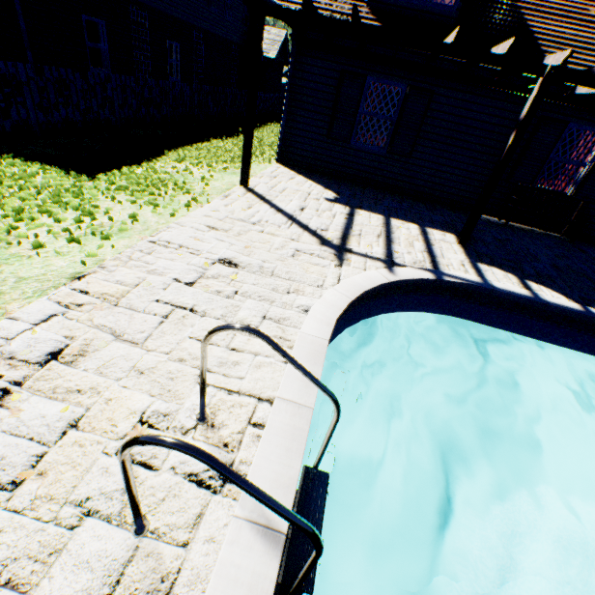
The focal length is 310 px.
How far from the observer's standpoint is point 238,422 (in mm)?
2225

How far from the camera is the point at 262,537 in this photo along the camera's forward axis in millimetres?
1665

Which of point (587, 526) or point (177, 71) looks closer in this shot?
point (587, 526)

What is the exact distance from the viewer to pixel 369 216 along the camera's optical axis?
6740 mm

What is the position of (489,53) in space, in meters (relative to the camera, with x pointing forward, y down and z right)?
(4.81, -3.83, 3.02)

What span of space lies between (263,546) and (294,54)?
383 inches

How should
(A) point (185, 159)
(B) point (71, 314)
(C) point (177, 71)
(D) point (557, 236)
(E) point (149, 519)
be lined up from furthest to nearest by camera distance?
1. (C) point (177, 71)
2. (D) point (557, 236)
3. (A) point (185, 159)
4. (B) point (71, 314)
5. (E) point (149, 519)

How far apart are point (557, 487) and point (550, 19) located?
1009cm

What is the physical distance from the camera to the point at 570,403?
18.5ft

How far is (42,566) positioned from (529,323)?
619 centimetres

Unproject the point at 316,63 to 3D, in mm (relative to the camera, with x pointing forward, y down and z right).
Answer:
(7938, -6031, 491)

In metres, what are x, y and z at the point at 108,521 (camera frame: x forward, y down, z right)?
(1.64, 1.17, -0.99)

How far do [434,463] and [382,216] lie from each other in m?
4.90

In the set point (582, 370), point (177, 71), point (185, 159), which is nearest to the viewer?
point (582, 370)

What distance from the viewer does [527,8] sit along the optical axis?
7.34 m

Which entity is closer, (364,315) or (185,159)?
(364,315)

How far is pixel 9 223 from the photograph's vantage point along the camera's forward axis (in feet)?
12.4

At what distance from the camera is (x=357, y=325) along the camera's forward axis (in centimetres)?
468

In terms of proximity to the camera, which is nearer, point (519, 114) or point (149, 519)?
point (149, 519)

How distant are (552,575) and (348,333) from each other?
407 cm

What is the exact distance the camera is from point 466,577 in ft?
12.5

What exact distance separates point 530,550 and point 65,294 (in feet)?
21.5

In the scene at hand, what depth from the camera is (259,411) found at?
7.63 ft
